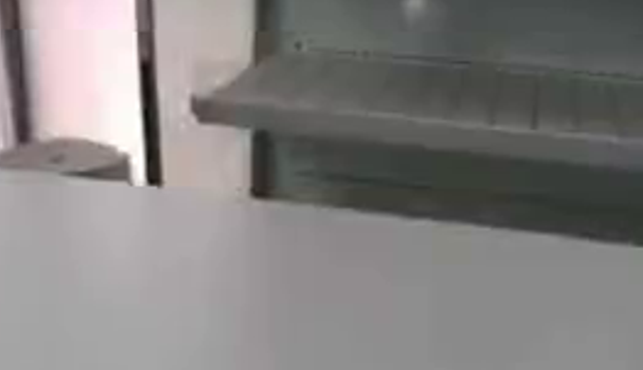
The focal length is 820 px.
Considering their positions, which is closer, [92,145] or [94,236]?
[94,236]

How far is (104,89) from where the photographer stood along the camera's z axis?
192.7 cm

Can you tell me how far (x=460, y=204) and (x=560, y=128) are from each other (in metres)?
0.41

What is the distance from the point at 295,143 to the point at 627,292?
1.10 meters

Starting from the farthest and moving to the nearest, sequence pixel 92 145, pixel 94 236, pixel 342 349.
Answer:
pixel 92 145, pixel 94 236, pixel 342 349

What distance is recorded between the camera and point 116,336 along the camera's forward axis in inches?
16.42

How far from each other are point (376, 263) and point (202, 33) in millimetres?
1069

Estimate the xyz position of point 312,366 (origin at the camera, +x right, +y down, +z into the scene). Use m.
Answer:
(-0.004, 0.089, 0.391)

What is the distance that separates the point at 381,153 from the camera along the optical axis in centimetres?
149.8

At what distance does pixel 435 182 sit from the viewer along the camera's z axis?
1.49 metres

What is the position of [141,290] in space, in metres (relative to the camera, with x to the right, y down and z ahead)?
(-0.103, 0.061, 0.469)

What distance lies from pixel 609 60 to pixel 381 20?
15.58 inches

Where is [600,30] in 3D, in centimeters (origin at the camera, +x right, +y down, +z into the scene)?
(46.2, -25.2, 137.0)

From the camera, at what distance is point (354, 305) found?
0.46m

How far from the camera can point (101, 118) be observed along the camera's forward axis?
6.401ft

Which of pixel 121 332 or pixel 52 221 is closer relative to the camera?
pixel 121 332

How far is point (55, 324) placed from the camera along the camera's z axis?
42.7 cm

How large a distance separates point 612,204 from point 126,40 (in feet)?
3.61

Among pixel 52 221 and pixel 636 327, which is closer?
pixel 636 327

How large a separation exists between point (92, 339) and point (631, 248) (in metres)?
0.36

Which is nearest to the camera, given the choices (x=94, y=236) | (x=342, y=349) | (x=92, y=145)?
(x=342, y=349)

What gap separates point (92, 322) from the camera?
1.415ft

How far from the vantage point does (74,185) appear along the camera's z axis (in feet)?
2.10
